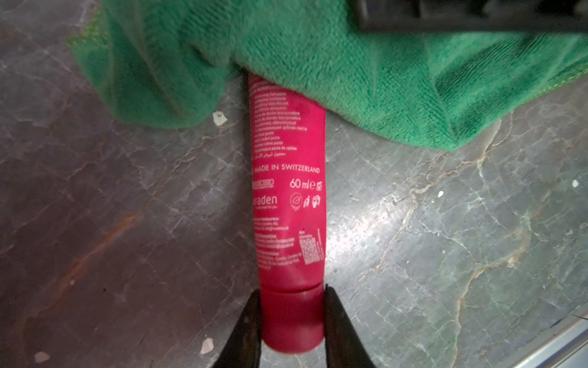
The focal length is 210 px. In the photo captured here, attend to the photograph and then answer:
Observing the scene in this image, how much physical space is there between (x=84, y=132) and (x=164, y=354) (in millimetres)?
116

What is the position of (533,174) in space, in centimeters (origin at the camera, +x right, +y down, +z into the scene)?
(16.0, -0.5, 13.6)

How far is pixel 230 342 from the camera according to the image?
0.208 feet

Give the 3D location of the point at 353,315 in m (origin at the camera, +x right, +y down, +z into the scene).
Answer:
(0.037, 0.075, 0.123)

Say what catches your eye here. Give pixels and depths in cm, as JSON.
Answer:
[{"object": "crumpled green cloth", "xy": [318, 63], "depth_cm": 8.5}, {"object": "red toothpaste tube", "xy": [290, 190], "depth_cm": 8.2}]

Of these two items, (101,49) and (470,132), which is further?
(470,132)

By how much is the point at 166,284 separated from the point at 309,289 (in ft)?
0.264

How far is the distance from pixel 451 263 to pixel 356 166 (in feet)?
0.283

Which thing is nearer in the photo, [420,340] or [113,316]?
[113,316]

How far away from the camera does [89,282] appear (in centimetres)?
10.5

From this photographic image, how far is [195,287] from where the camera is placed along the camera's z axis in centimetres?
11.2

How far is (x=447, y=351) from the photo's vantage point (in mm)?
133

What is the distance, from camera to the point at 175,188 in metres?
0.108

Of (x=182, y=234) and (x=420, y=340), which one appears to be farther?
(x=420, y=340)

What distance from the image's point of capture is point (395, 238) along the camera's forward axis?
125mm

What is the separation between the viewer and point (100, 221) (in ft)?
0.342

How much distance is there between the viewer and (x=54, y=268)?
0.103m

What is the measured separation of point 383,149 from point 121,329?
17.0 centimetres
